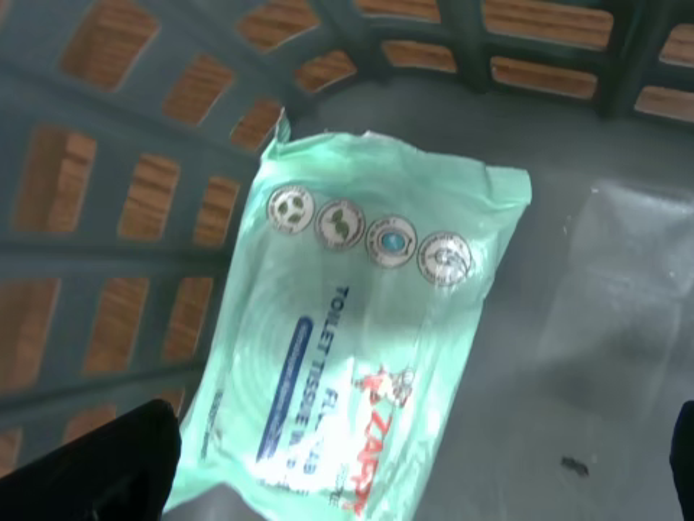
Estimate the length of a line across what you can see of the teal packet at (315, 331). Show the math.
Actual size ≈ 7.4 cm
Edges: (221, 304), (460, 373)
Size in the image = √((460 − 221)² + (373 − 304)²) = 249 px
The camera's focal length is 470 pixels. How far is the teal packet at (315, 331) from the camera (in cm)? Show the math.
Depth = focal length × actual size ÷ size in the image = 470 × 7.4 ÷ 249 = 14.0 cm
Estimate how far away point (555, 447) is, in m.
0.138
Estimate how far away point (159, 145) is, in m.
0.115
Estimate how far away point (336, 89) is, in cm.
14.0
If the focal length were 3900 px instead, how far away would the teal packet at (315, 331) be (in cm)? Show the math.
Depth = focal length × actual size ÷ size in the image = 3900 × 7.4 ÷ 249 = 115.9 cm
